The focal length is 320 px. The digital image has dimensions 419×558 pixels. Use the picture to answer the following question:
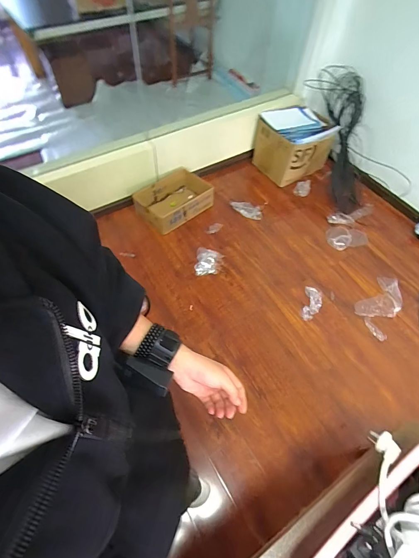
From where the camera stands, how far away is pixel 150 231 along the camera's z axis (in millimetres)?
1743

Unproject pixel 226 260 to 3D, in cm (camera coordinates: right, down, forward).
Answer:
(8.8, -9.7, 166.2)

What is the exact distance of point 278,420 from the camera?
4.199 feet

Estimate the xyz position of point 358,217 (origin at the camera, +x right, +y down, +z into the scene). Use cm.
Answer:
(89.6, -37.3, 190.3)

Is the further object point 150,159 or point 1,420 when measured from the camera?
point 150,159

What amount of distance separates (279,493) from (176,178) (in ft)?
5.17

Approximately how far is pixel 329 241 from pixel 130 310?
1550mm

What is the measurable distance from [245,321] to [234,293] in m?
0.15

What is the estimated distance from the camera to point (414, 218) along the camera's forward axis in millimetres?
1894

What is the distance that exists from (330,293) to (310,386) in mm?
489

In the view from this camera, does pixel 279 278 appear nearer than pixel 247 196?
Yes

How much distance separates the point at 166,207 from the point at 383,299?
4.011ft

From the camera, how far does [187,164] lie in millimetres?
2167

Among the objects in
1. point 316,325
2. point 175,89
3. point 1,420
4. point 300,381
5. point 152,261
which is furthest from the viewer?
point 175,89

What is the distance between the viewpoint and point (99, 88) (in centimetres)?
230.7

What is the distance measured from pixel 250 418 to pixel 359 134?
1.68 m

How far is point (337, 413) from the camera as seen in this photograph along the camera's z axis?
1.28 m

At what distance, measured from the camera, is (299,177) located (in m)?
2.01

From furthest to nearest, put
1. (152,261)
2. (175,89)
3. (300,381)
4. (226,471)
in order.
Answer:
(175,89) → (152,261) → (300,381) → (226,471)

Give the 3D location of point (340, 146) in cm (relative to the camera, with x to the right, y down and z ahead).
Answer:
(81.8, -82.8, 197.3)

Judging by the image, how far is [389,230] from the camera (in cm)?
191.0

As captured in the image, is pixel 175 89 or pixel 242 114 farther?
pixel 175 89

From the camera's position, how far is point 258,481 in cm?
114.5
